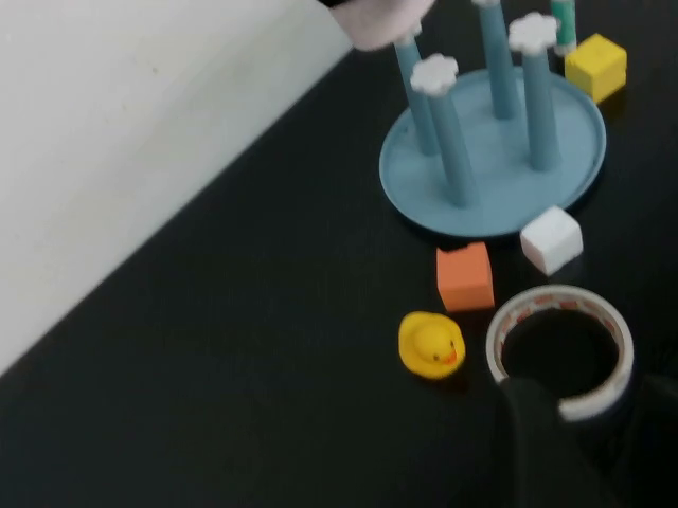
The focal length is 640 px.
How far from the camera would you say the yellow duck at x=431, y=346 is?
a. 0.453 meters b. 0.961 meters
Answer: a. 0.453 meters
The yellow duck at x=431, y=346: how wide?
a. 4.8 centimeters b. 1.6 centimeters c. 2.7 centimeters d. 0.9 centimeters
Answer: a. 4.8 centimeters
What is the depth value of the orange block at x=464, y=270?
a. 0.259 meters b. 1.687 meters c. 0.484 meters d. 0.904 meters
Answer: c. 0.484 meters
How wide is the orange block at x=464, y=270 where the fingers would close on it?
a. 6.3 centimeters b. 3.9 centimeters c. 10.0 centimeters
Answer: b. 3.9 centimeters
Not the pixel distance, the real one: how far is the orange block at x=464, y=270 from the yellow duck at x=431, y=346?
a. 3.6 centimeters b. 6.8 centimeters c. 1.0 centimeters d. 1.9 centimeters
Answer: b. 6.8 centimeters
